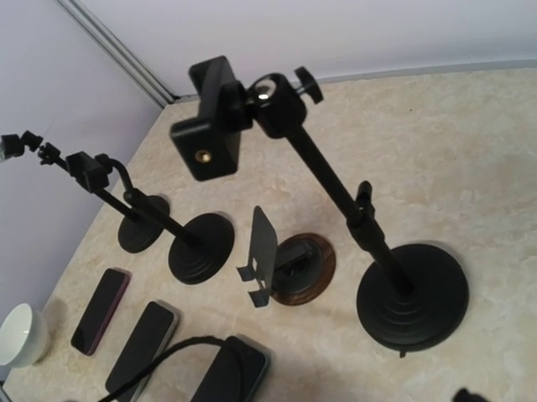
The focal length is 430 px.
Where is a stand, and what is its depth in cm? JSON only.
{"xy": [413, 292], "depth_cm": 39.3}
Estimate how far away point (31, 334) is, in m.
0.648
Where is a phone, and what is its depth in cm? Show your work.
Position in the image: (109, 292)
Opposite edges: (79, 351), (119, 270)
Size in the image = sqrt((119 - 79)**2 + (351 - 270)**2) = 90 px
True size ~ 14.7 cm
Distance from the camera = focal length * true size / size in the image = 430 * 14.7 / 90 = 70.2 cm
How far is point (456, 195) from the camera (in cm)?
44.6
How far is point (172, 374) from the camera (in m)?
0.519
